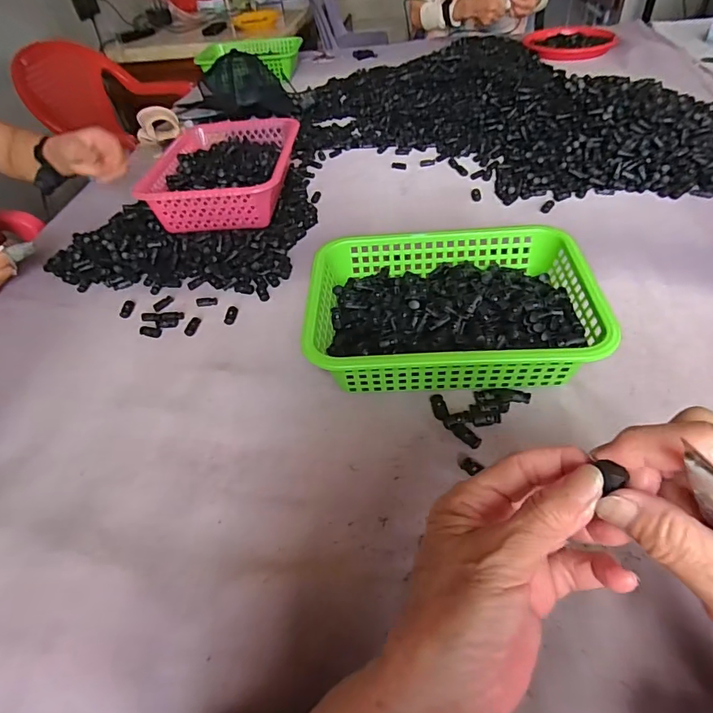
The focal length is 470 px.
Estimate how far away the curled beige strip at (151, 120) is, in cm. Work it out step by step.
Edge pixels: (138, 123), (180, 124)
Real span ≈ 9.7 cm
Apparent span = √((180 - 138)² + (124 - 123)²) = 42 px
Distance = focal length × real span / apparent span = 470 × 9.7 / 42 = 108.5 cm
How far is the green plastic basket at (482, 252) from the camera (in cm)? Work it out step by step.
Edge pixels: (301, 340), (618, 322)
Real span ≈ 35.5 cm
Apparent span = √((618 - 301)² + (340 - 322)²) = 318 px
Distance = focal length × real span / apparent span = 470 × 35.5 / 318 = 52.5 cm
